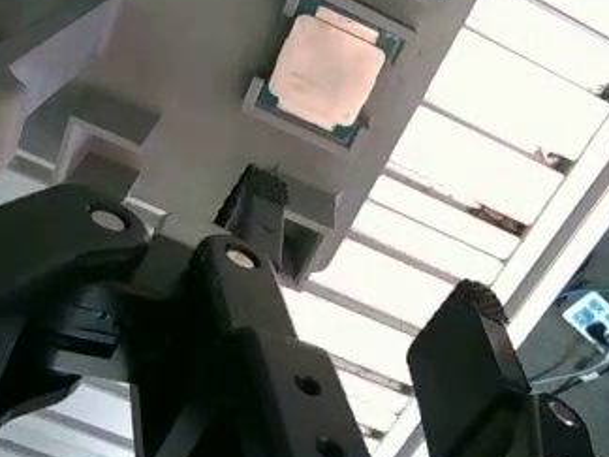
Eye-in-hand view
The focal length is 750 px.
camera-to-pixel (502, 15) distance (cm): 34
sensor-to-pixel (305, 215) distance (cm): 34
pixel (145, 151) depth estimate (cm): 37
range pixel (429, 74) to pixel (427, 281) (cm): 11
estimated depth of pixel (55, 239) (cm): 10
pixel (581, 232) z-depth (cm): 39
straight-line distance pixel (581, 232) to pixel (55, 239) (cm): 33
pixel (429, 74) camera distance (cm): 35
